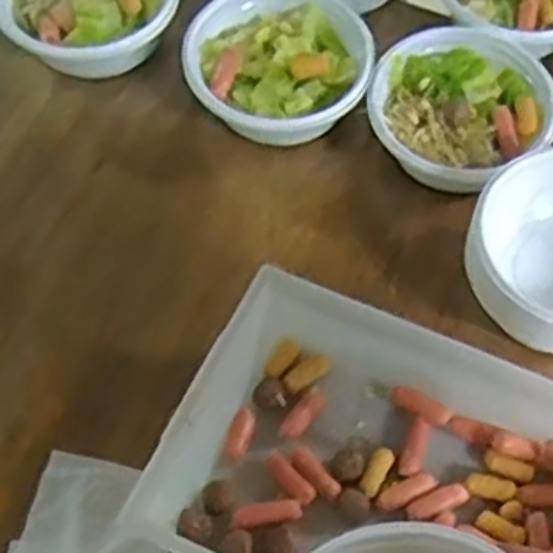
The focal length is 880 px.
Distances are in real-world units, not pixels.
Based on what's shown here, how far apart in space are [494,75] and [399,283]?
0.212 m

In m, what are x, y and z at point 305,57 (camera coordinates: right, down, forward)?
(0.029, -0.196, 0.847)

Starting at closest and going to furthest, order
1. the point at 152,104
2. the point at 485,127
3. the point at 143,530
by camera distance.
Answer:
the point at 143,530 → the point at 485,127 → the point at 152,104

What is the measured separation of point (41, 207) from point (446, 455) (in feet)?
1.448

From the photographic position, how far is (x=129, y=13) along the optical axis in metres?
0.889

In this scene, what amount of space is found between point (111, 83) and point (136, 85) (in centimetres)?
2.4

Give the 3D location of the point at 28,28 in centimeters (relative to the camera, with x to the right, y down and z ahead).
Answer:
(-22.3, -22.1, 87.6)

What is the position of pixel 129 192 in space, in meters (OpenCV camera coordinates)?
(-0.138, -0.076, 0.886)

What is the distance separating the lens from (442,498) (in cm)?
67.2

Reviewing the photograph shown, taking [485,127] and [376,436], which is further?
[485,127]

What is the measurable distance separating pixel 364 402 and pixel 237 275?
0.552ft

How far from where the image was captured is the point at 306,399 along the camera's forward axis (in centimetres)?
70.5

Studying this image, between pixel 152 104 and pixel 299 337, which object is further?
pixel 152 104

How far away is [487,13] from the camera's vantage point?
0.877 meters

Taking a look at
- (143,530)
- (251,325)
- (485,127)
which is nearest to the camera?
(143,530)

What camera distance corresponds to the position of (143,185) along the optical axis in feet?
2.924

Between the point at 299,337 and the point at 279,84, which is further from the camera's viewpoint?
the point at 279,84

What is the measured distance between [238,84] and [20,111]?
9.15 inches

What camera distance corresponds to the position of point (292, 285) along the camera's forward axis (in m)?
0.699

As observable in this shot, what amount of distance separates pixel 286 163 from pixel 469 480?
0.365 metres

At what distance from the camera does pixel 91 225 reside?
86.0 cm

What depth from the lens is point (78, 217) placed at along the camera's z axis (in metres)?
0.863

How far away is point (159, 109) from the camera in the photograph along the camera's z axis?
2.988 ft
